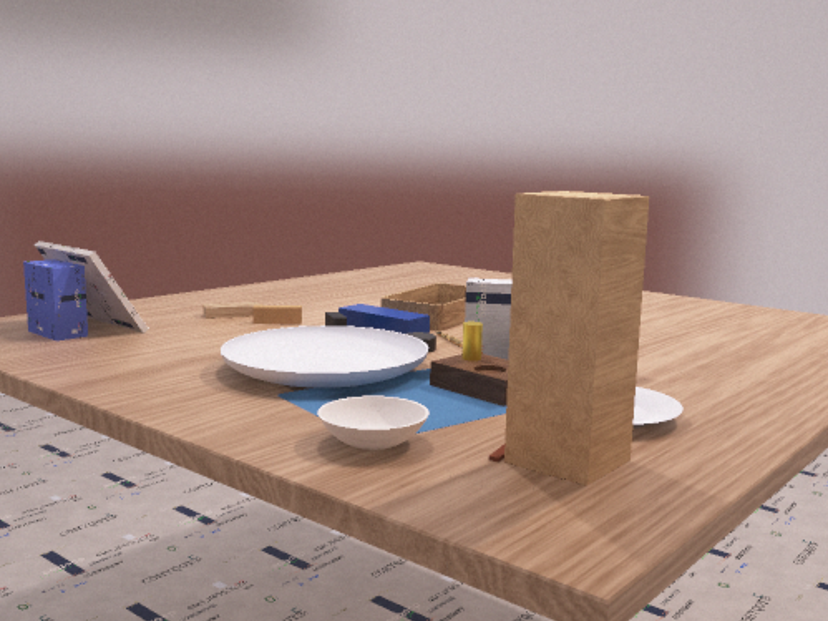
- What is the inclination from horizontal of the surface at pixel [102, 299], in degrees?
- 57°
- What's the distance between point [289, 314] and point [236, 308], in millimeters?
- 107 mm
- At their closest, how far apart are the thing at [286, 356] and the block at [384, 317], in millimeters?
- 92 mm
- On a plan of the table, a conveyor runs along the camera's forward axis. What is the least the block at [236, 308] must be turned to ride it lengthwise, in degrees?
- 70°
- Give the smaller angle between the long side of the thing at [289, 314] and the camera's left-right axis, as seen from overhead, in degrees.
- 3°
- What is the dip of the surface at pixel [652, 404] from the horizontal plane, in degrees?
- 20°
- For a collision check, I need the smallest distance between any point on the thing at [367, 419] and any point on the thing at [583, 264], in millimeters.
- 82 mm
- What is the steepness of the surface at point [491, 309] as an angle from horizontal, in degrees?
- 90°
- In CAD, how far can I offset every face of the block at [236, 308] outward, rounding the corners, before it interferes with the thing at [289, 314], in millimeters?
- 43 mm
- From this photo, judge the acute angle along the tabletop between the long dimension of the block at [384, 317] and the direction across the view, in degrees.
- 39°
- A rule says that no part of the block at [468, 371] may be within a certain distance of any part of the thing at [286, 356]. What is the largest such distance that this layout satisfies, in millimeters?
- 19 mm
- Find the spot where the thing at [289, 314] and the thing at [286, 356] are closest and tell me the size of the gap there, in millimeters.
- 158 mm
